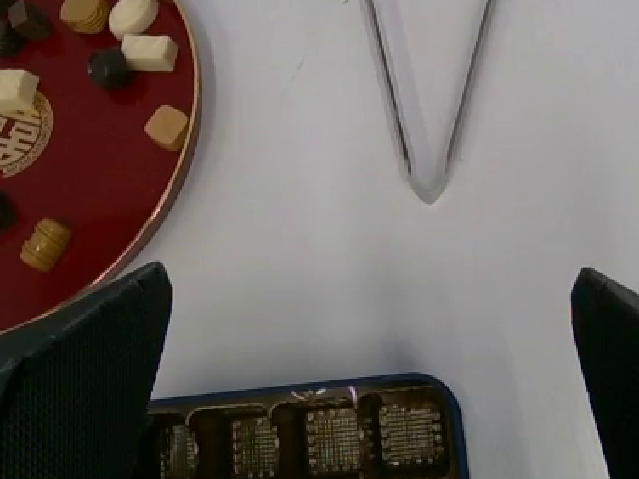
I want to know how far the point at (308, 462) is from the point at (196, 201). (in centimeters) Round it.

18 centimeters

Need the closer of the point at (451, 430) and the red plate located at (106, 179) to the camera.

The point at (451, 430)

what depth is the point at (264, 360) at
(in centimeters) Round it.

39 centimeters

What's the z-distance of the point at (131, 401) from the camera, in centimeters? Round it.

13 centimeters

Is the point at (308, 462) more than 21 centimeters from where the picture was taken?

Yes

